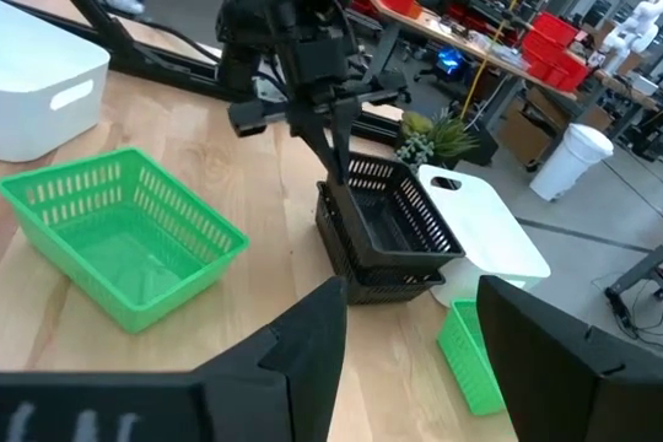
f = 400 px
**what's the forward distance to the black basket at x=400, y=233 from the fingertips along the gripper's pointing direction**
356 millimeters

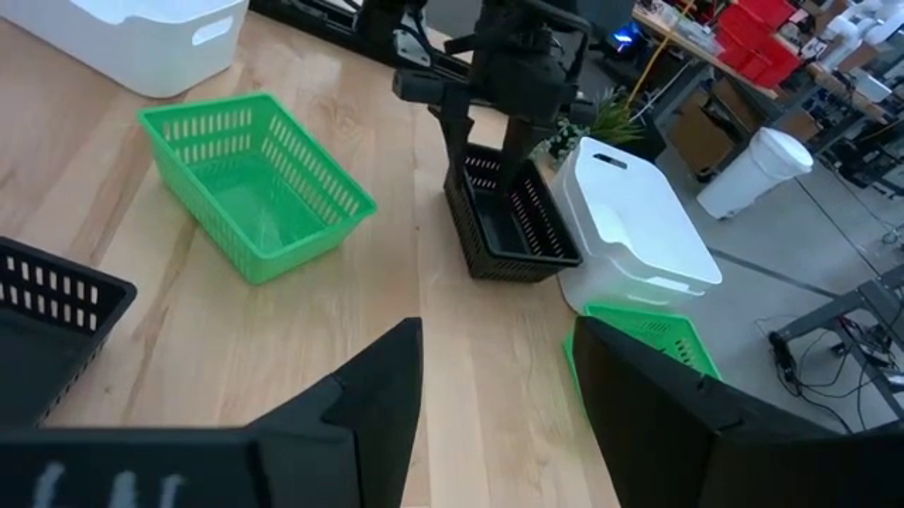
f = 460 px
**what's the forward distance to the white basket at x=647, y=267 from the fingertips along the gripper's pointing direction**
297 millimeters

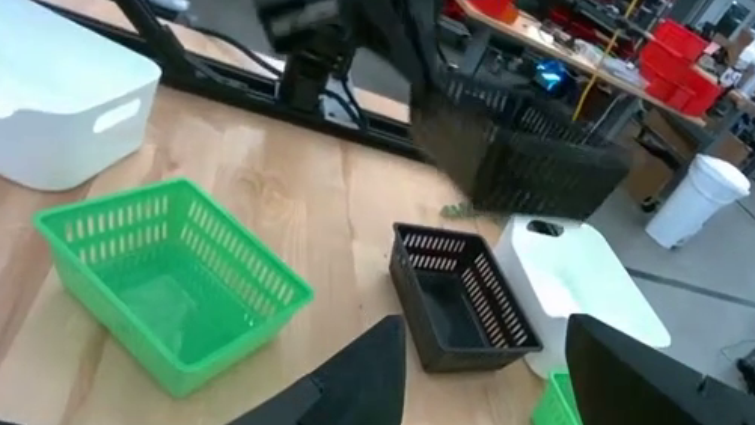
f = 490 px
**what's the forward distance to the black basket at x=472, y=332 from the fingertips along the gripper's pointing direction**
326 millimeters

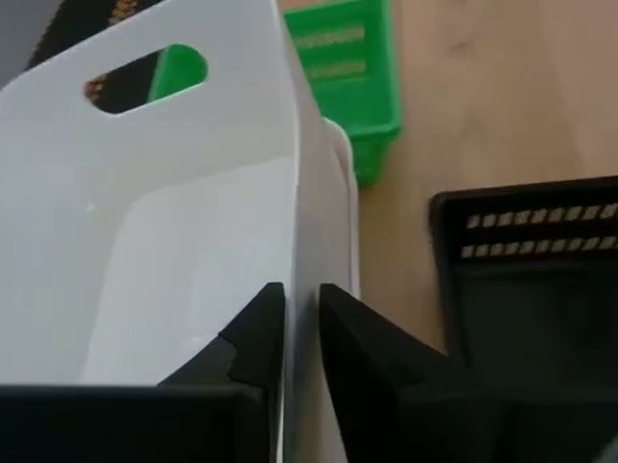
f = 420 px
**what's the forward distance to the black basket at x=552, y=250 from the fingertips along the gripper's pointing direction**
103 millimeters

